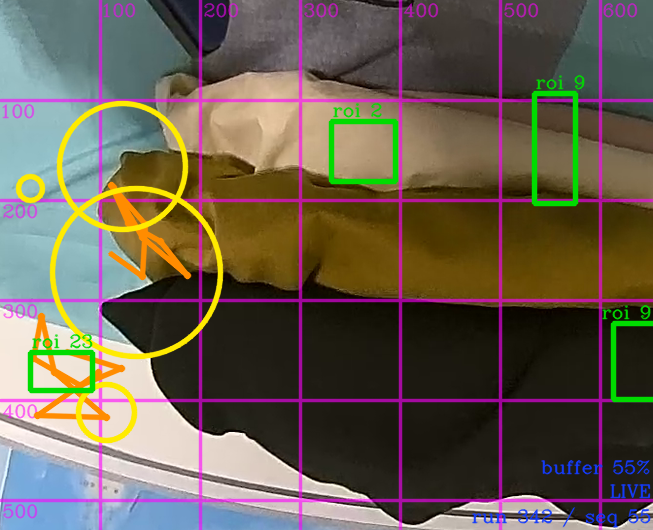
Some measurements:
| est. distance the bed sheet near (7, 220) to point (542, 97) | 0.418 m |
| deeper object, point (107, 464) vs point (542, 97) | point (107, 464) |
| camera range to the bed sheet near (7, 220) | 0.448 m |
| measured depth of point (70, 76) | 0.296 m |
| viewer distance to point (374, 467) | 0.253 m |
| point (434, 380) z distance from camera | 0.234 m |
